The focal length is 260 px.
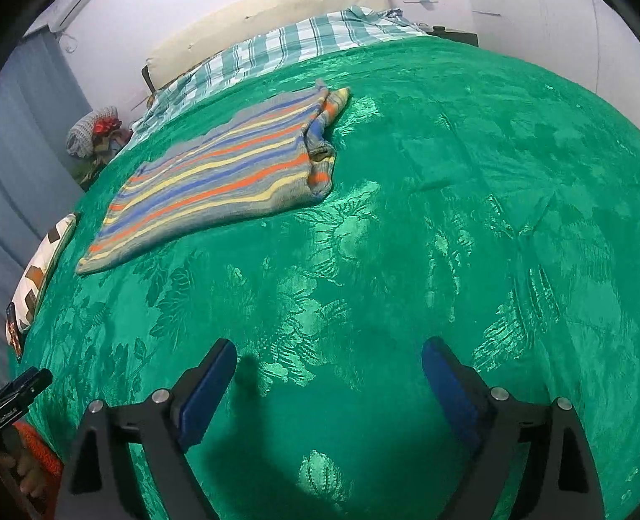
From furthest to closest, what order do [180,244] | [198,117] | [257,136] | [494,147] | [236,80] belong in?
1. [236,80]
2. [198,117]
3. [257,136]
4. [180,244]
5. [494,147]

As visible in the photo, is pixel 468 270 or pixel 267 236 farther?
pixel 267 236

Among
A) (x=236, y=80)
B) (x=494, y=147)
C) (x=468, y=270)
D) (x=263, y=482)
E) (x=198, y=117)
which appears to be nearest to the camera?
(x=263, y=482)

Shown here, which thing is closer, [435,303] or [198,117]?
[435,303]

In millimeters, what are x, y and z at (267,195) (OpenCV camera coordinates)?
(-40, -49, 190)

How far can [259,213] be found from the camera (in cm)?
18.4

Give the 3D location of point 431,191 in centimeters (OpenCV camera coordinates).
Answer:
(7.0, -4.4, 14.9)

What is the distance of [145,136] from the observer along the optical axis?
1.07 metres

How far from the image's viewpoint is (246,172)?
231 millimetres

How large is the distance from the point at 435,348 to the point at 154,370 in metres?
0.16

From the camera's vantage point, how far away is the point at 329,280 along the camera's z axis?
131mm

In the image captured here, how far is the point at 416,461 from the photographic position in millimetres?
70

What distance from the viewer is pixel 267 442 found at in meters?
0.09

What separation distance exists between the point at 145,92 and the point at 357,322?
2.37 m

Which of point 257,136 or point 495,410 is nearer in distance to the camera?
point 495,410

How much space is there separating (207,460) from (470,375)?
12.2 cm

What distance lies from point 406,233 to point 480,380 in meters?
0.09

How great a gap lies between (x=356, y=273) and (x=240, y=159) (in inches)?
8.08

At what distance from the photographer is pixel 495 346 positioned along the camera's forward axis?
0.281 ft

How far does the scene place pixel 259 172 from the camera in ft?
0.72

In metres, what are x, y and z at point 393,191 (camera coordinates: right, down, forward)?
(0.047, -0.044, 0.158)

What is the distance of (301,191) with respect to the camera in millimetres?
175

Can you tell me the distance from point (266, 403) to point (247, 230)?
117 millimetres
